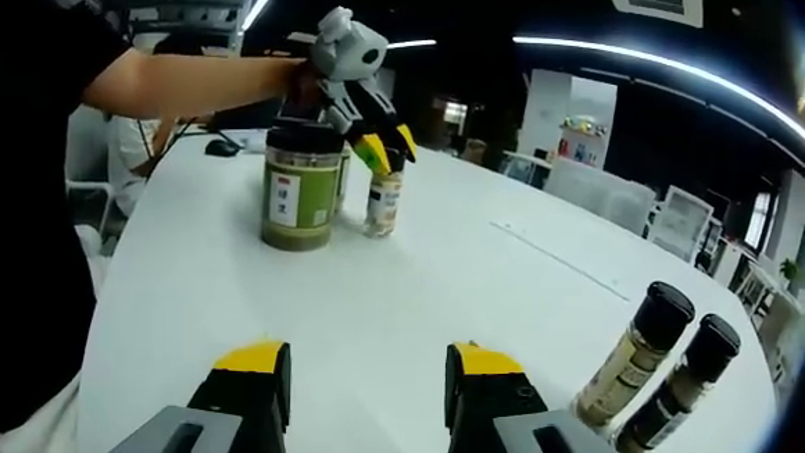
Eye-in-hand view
Whats the length of the green jar seen at (303, 152)
a. 272 mm
b. 133 mm
=> b.
Please work out how wide the green jar seen at (303, 152) is.
a. 75 mm
b. 177 mm
c. 49 mm
d. 116 mm
=> a.
Estimate the camera's range to the green jar seen at (303, 152).
a. 427 mm
b. 274 mm
=> b.
